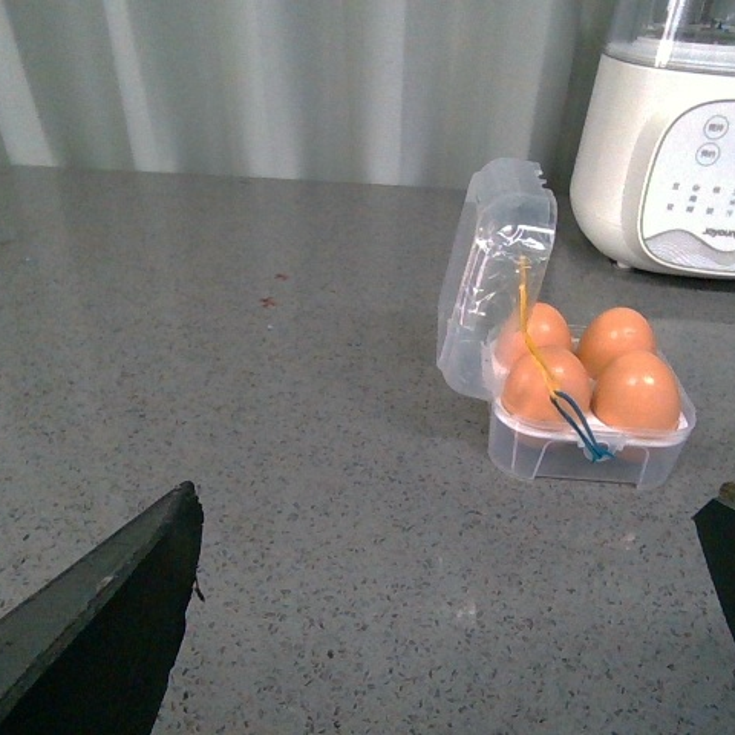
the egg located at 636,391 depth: 11in
